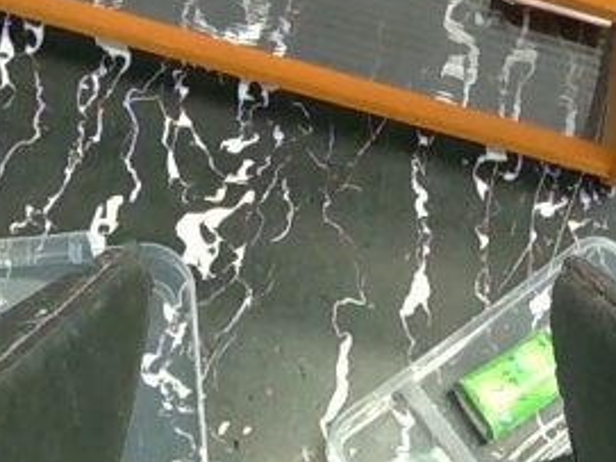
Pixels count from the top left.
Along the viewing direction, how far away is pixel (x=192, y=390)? around 47.0 centimeters
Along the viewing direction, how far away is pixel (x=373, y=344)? around 48.8 centimeters
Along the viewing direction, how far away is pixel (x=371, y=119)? around 54.3 centimeters
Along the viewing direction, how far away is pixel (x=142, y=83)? around 53.8 centimeters
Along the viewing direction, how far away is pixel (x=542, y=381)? around 46.5 centimeters
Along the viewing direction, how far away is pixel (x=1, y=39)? around 54.1 centimeters
